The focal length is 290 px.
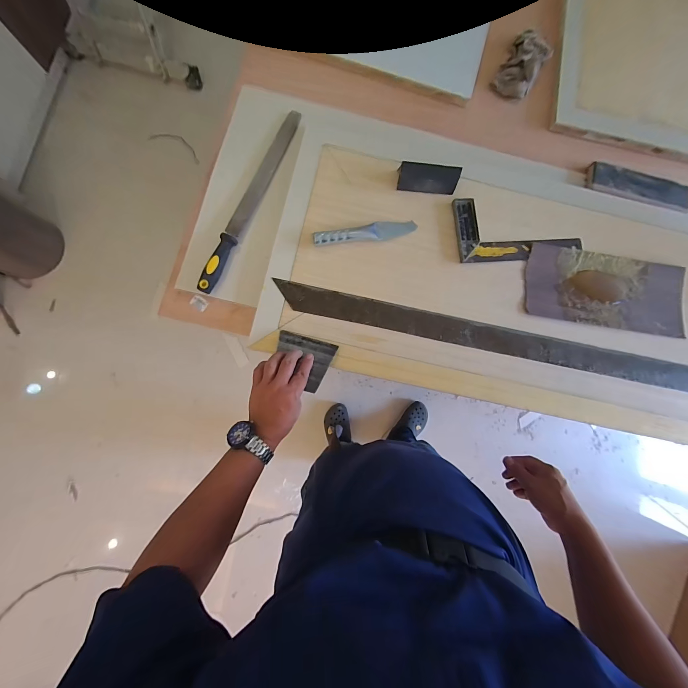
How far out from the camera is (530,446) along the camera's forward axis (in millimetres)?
1303

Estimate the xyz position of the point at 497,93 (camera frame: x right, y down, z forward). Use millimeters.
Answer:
(338, -551, 637)

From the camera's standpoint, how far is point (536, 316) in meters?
0.547

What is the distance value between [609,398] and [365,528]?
528 mm

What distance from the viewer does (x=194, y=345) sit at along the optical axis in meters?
1.883

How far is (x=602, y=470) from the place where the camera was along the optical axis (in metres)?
1.342

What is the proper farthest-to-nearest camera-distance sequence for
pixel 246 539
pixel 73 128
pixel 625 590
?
pixel 73 128, pixel 246 539, pixel 625 590

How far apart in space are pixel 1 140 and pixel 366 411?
6.266 ft

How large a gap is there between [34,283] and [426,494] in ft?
5.809

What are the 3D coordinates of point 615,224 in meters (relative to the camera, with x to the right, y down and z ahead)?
(0.571, -0.252, 0.609)

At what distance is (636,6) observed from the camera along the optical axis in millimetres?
763

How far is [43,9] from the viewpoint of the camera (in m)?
1.197

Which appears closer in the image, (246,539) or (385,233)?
(385,233)

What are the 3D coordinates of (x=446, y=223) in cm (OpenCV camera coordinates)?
(20.1, -23.7, 56.6)

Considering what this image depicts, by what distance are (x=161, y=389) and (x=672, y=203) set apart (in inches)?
93.57

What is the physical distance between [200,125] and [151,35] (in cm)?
36.4

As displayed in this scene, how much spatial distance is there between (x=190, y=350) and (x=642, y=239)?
2102 mm

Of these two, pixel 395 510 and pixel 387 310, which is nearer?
pixel 395 510

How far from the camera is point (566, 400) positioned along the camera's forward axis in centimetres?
53.2

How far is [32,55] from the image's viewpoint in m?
1.244

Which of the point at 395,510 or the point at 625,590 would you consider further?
the point at 625,590

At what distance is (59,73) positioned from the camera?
133.6cm

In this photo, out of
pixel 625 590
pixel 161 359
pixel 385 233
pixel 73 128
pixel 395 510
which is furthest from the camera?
pixel 161 359
